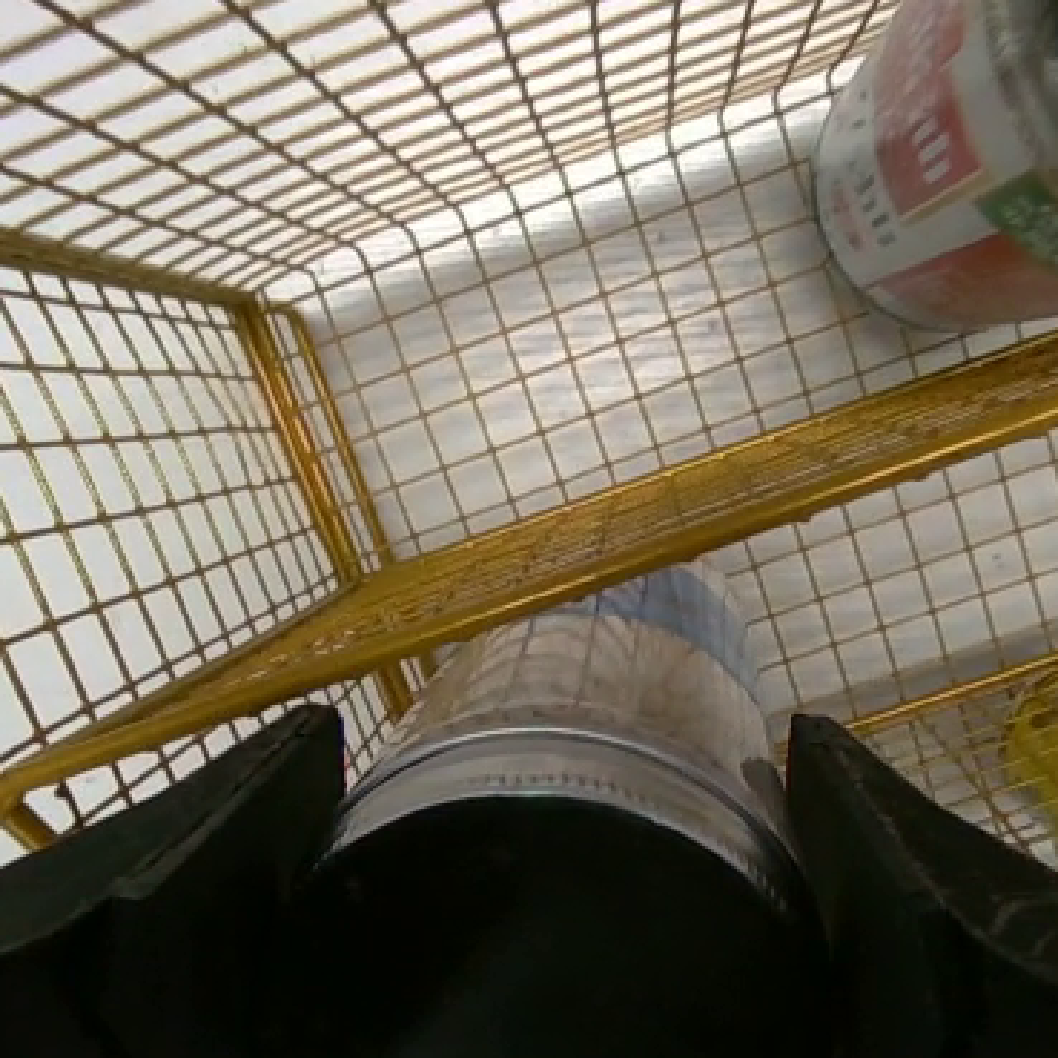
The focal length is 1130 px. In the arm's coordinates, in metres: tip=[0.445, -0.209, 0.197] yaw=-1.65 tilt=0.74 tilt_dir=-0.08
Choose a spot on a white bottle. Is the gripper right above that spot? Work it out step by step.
White bottle: pixel (569, 669)
Where the gripper would land: (563, 733)
Gap right in the picture ≈ 0.001 m
Gap up in the picture ≈ 0.010 m
Picture right, in the arm's axes = (cos(yaw), sin(yaw)) = (cos(-1.65), sin(-1.65)) = (-0.079, -0.997)
Picture up, in the arm's axes = (-sin(yaw), cos(yaw)) = (0.997, -0.079)
Move = gap right · picture right + gap up · picture up = 0.001 · (-0.079, -0.997) + 0.010 · (0.997, -0.079) = (0.010, -0.002) m
New position = tip + move = (0.445, -0.209) + (0.010, -0.002) = (0.455, -0.211) m
Distance to move = √(0.010² + (-0.002)²) = 0.010 m
Lined up (within 0.02 m)? 0.010 < 0.02, so yes
